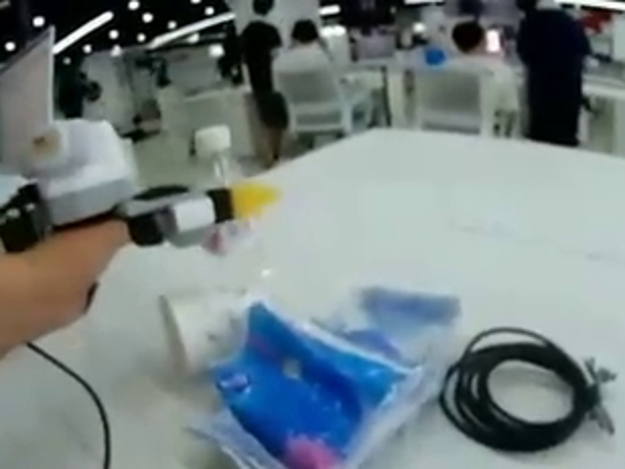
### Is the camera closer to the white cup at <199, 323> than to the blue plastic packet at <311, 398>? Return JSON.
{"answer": false}

